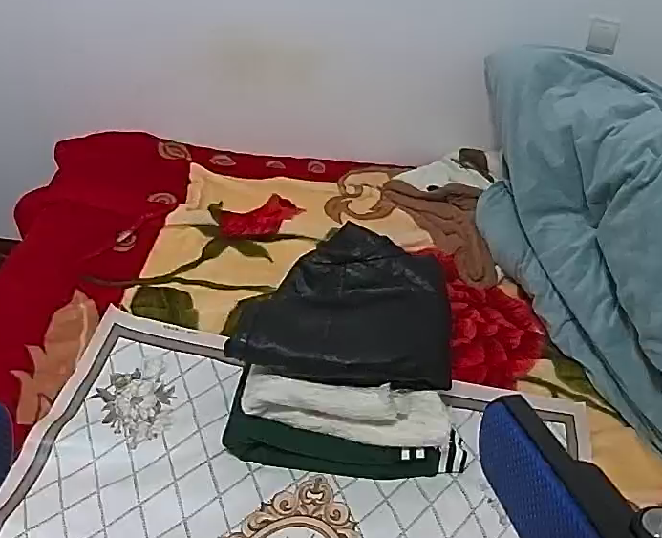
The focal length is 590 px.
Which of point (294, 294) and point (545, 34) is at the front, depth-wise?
Point (294, 294).
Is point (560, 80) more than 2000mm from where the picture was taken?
No.
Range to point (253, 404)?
818mm.
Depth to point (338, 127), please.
1434mm.
